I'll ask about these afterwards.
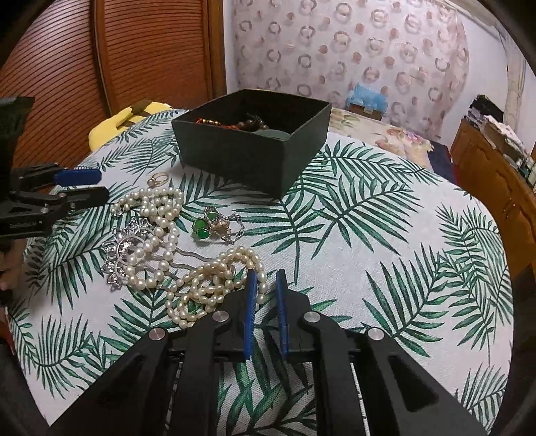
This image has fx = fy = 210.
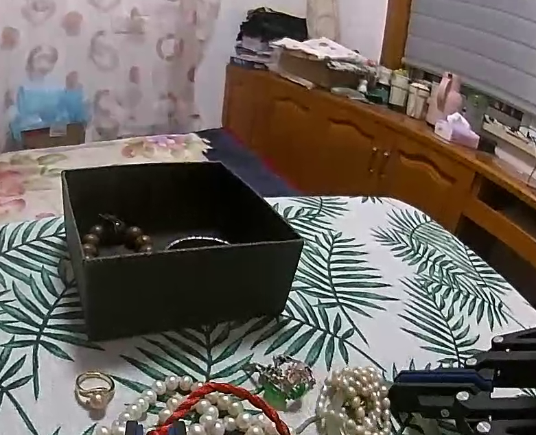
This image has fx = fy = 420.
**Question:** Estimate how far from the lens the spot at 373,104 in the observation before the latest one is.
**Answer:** 1.429 m.

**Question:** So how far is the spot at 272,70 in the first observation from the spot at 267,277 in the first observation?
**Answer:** 2.218 m.

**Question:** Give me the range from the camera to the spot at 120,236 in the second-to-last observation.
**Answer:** 0.152 m.

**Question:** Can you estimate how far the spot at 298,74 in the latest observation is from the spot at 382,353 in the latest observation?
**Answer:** 1.831 m.

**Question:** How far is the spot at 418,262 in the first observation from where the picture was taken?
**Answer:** 0.134 m.

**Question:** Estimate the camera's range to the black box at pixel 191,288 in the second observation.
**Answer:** 0.227 m.

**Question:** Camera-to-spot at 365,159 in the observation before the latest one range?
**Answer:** 0.222 m.

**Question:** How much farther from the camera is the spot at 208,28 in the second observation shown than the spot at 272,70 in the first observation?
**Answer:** 0.492 m.

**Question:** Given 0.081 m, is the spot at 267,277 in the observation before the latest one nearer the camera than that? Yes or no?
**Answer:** No.

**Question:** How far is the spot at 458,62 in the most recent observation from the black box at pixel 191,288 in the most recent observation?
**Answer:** 1.933 m.

